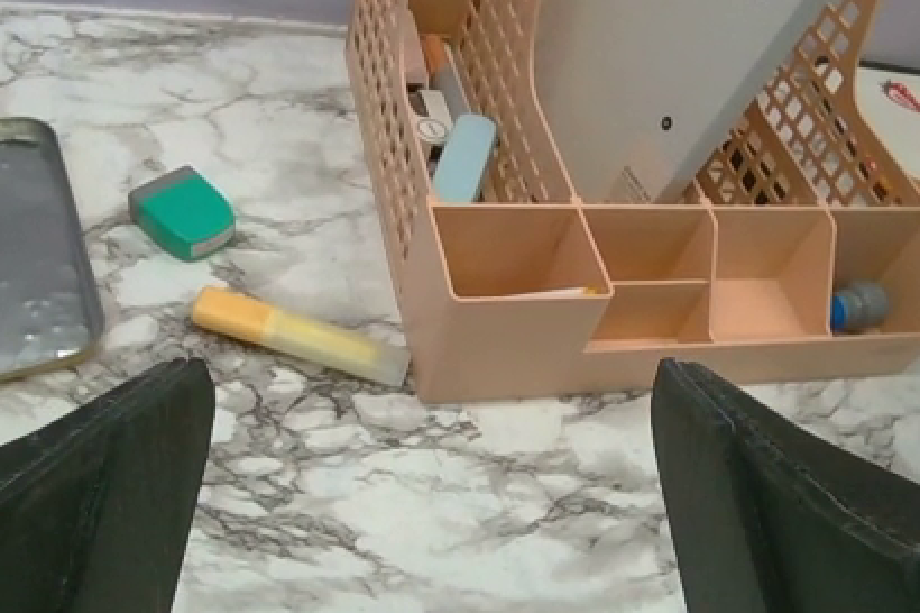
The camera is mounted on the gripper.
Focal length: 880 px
Input: For the yellow marker @ <245, 317>, what's the left/right correction for the gripper?
A) left by 0.11 meters B) right by 0.11 meters
Output: A
Input: After going 0.09 meters forward, am I still short of the yellow marker @ <245, 317>?
A) No B) Yes
Output: B
Input: How much farther forward along the gripper's pointing direction is the peach plastic organiser @ <698, 293> than the fingertips?
A) 0.07 meters B) 0.23 meters C) 0.13 meters
Output: B
Input: Which side would I find the peach plastic organiser @ <698, 293> on relative to my fingers, left or right?
A) left B) right
Output: B
